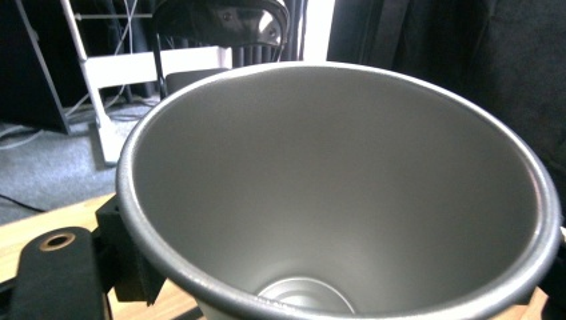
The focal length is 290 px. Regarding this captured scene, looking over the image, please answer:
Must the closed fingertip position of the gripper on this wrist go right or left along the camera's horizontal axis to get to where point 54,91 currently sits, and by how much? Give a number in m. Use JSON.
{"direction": "left", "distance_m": 0.989}

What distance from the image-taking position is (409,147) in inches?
4.19

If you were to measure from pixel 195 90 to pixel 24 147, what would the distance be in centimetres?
185.4

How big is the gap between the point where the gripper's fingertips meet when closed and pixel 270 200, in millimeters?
29

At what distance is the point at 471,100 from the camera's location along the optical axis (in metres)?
1.178

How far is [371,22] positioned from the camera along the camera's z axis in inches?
50.64

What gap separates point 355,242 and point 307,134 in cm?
5.5

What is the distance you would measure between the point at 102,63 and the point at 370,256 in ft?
5.537

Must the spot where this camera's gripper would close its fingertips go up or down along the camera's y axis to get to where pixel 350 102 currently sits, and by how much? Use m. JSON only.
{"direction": "up", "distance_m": 0.031}

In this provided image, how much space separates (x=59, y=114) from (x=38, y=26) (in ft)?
1.746

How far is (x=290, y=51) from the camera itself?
89.06 inches

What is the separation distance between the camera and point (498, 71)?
1.079 meters

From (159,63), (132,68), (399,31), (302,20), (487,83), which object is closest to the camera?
(159,63)

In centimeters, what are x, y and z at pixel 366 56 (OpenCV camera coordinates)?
(38.8, -48.5, 134.9)

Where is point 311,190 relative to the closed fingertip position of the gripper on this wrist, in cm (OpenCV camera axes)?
(0.4, 0.7, 2.5)

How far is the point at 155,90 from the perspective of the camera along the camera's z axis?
1933mm

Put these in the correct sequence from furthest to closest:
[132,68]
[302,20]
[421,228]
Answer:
[302,20]
[132,68]
[421,228]

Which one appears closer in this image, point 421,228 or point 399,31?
point 421,228

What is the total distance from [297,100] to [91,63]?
1658 mm

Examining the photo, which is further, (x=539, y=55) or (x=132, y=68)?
(x=132, y=68)

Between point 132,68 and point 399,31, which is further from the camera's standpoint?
point 132,68

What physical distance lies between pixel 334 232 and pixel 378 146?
0.049m

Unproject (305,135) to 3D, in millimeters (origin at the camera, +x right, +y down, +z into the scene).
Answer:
(10, -11, 127)

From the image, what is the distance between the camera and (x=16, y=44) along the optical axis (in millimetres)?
1127

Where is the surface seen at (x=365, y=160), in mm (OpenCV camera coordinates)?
(35, 0, 124)

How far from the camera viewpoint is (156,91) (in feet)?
6.398

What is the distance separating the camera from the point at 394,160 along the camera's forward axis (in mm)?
114
